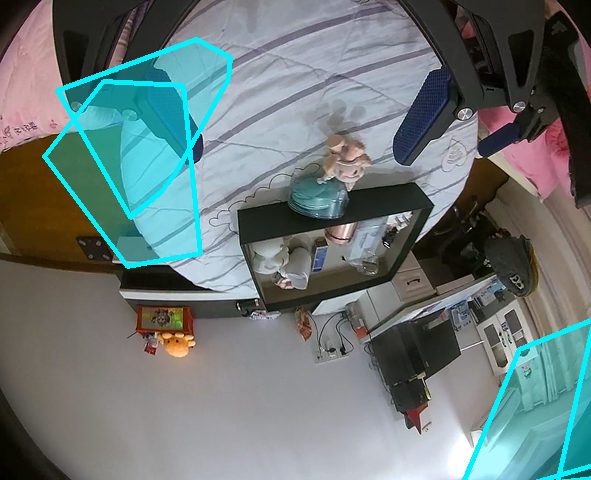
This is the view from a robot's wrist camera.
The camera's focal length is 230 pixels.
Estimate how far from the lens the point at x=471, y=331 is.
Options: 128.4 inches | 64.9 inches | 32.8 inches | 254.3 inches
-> 64.9 inches
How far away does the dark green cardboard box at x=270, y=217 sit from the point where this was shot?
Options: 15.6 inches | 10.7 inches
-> 10.7 inches
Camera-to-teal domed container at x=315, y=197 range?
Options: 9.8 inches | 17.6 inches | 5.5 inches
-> 9.8 inches
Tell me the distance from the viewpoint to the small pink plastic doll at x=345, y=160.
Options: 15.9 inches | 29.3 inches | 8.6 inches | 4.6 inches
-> 8.6 inches
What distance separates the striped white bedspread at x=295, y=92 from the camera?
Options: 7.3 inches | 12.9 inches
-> 7.3 inches
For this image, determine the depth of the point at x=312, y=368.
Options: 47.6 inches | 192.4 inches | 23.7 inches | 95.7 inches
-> 47.6 inches
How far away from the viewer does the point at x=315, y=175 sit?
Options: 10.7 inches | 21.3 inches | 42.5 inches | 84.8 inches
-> 10.7 inches
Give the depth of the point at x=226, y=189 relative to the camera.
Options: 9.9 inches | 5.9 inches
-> 9.9 inches
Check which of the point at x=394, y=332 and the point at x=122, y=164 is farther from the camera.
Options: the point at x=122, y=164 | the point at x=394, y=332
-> the point at x=394, y=332
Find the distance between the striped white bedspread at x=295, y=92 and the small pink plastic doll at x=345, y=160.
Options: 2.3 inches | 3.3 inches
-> 3.3 inches
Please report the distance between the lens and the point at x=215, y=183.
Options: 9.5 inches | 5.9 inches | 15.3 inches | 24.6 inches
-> 9.5 inches
